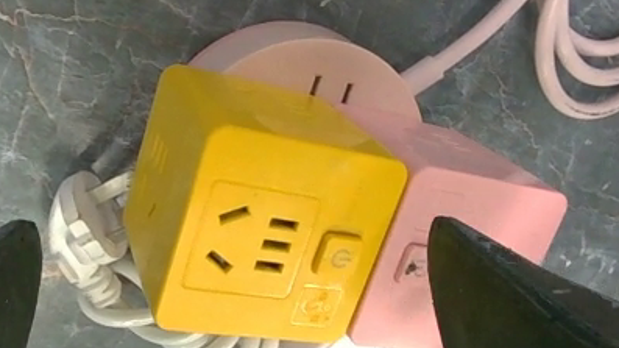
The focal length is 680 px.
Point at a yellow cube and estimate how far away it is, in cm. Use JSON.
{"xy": [268, 184], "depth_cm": 17.0}
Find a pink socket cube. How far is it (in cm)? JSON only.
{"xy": [470, 188], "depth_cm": 19.0}
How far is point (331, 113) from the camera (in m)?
0.209
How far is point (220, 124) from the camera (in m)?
0.161
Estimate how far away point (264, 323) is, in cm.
18.6
